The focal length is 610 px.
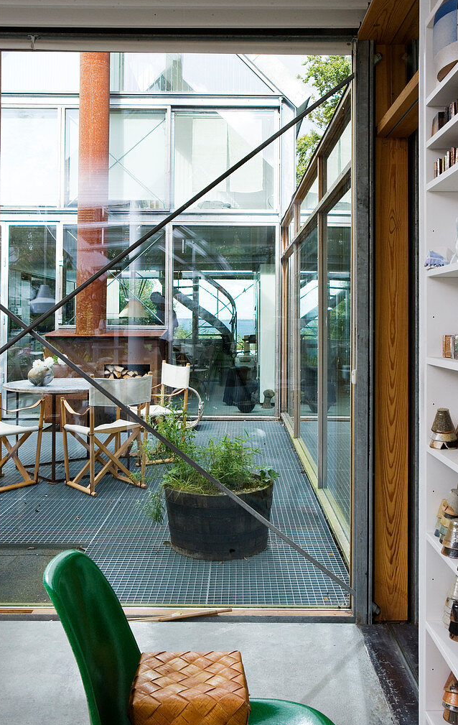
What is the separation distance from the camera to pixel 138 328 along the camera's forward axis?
2843mm

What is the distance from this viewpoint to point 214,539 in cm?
284

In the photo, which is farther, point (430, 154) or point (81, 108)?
point (81, 108)

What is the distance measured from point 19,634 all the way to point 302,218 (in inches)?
89.2

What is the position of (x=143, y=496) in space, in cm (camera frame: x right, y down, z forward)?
(-40, 63, 290)

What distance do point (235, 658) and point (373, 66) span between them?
2.46 metres

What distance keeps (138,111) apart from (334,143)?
37.0 inches

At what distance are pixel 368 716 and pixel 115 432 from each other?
5.15 ft

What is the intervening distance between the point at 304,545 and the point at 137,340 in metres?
1.22

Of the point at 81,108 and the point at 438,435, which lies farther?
the point at 81,108

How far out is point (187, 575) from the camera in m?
2.85

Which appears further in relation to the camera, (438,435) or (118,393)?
(118,393)

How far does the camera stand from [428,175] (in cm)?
168

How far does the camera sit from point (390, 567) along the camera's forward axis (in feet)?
9.01

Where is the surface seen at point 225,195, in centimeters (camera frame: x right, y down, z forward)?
(-2, -78, 286)

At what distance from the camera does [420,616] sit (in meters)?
1.70

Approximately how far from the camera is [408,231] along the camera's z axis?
2.72 m

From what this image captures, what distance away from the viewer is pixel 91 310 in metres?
2.85

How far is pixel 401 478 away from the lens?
2.74 metres

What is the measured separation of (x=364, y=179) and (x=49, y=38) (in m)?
1.56

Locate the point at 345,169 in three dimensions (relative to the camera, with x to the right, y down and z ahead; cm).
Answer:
(54, -90, 285)
